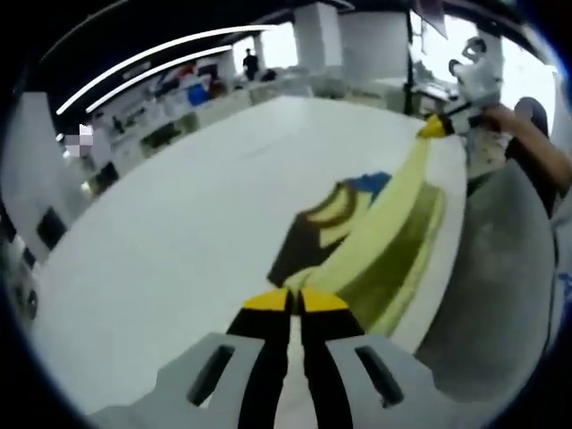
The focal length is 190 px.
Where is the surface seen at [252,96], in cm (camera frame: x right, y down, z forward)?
(-58.7, -167.2, 238.7)

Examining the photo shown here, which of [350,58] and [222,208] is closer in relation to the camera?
[222,208]

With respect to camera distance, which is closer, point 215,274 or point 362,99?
point 215,274

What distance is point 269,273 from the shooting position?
0.862ft

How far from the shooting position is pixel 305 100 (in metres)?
1.01

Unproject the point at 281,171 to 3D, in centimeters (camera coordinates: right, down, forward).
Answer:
(-2.6, -9.5, 45.5)

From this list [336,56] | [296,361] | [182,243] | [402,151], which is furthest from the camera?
[336,56]

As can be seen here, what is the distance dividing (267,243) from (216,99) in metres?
2.36

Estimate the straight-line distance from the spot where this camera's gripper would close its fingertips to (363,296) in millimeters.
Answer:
140

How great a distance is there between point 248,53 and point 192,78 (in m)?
2.02

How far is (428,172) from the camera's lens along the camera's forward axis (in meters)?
0.39

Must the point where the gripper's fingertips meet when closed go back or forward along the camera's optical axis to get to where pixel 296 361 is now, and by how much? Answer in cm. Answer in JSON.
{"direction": "forward", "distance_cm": 4.6}

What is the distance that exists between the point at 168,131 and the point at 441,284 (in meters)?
3.47

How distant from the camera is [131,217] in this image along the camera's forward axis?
417mm

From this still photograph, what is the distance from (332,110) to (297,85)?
203.8 cm

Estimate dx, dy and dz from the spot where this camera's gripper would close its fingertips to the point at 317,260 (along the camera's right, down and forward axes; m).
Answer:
(0.039, 0.022, 0.141)

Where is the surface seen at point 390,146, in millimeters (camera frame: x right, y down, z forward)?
(292, -192, 494)

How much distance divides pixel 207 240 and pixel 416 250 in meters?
0.36

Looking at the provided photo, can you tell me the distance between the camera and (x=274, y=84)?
2.35m

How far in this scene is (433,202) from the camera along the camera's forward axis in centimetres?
30.4

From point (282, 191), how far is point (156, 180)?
50.0cm

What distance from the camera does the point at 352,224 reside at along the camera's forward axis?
303 mm

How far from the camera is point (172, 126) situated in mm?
2462

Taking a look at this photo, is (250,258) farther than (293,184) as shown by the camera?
No

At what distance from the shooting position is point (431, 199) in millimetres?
309

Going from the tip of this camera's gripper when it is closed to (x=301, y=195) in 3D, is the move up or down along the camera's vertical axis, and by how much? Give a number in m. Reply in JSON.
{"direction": "up", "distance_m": 0.081}

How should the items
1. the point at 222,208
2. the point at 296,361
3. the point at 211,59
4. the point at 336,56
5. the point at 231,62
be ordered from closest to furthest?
the point at 296,361 < the point at 222,208 < the point at 336,56 < the point at 211,59 < the point at 231,62
